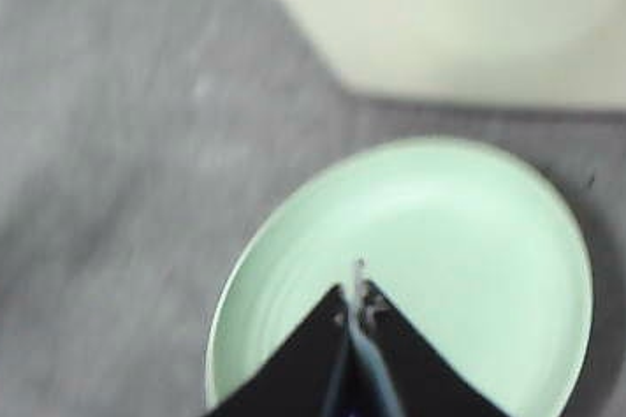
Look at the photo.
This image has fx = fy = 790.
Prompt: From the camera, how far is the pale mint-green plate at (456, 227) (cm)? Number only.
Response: 41.8

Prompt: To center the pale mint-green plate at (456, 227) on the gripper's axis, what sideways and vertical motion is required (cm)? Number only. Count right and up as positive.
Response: [5.4, -11.7]

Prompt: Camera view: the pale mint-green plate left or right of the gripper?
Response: right

